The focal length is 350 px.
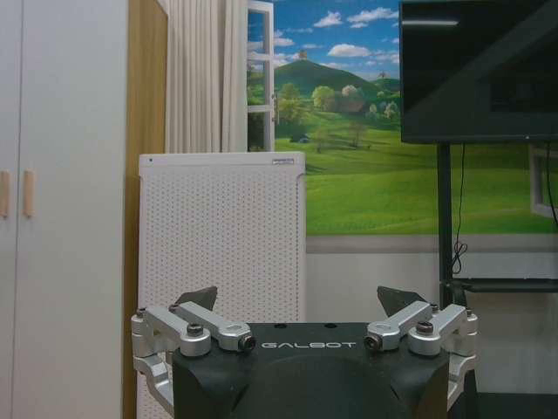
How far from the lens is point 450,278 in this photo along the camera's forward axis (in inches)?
55.12

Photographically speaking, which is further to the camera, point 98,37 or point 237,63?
point 237,63

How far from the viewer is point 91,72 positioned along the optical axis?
1.18 metres

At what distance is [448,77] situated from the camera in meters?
1.31

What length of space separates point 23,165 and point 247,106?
36.40 inches

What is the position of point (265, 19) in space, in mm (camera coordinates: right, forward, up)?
(-66, 1635, 941)

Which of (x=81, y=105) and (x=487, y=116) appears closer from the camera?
(x=81, y=105)

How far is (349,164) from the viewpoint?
62.45 inches

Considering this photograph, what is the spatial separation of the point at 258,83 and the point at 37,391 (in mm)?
1500

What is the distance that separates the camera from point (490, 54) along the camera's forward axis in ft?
4.28

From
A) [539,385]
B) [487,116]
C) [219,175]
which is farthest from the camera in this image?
[539,385]

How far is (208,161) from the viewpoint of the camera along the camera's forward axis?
110.7 centimetres

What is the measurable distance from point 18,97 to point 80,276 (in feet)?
2.19

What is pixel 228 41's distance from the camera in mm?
1520

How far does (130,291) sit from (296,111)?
41.27 inches

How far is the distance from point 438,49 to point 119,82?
3.886 feet

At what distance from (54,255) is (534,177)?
6.433ft

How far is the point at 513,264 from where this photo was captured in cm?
151.7

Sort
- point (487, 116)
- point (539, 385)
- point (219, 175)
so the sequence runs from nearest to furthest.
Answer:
1. point (219, 175)
2. point (487, 116)
3. point (539, 385)

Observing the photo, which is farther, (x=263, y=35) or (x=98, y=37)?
(x=263, y=35)

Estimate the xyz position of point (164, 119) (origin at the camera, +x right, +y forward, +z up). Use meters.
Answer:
(-0.498, 1.483, 0.419)

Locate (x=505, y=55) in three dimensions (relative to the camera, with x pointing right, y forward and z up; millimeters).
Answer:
(867, 1302, 616)

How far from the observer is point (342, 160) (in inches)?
62.57
